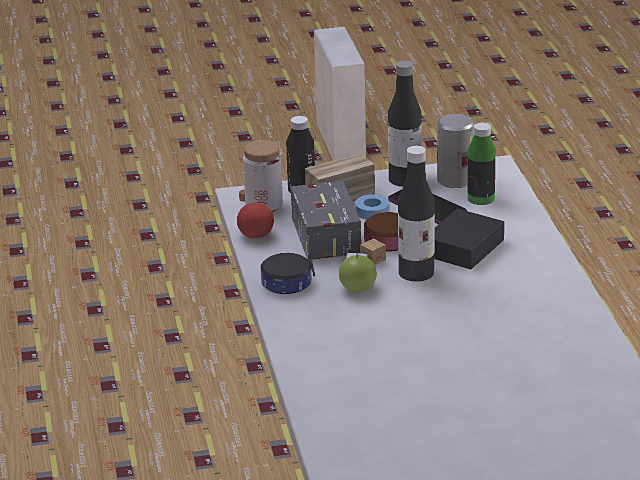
What's the extra depth of the surface at (561,217) beyond the surface at (432,264)? Report lengths in feet. Use a full sentence. -> The distance from the camera to the surface at (561,217) minus the distance to the surface at (432,264) comes out to 5.0 feet.
Given 20 feet, is the jar near (263,174) nearer the camera than that? -> Yes
Depth estimate for the surface at (291,269), please. Report lengths in feet. Use a full sentence. -> In this image, the depth of the surface at (291,269) is roughly 10.4 feet.
depth from camera for the surface at (15,146)
Report lengths in feet. Use a full sentence. -> From the lens, the surface at (15,146) is about 16.9 feet away.
What's the distance from my viewpoint to the bottle near (402,123)? Report lengths in feet. Use a full sentence. -> The camera sees the bottle near (402,123) at a depth of 11.3 feet.
